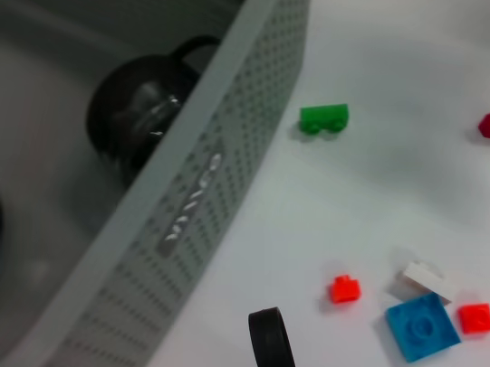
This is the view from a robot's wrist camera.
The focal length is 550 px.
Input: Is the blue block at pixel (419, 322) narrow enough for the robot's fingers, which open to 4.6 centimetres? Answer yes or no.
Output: yes
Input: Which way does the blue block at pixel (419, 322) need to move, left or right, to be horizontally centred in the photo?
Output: left
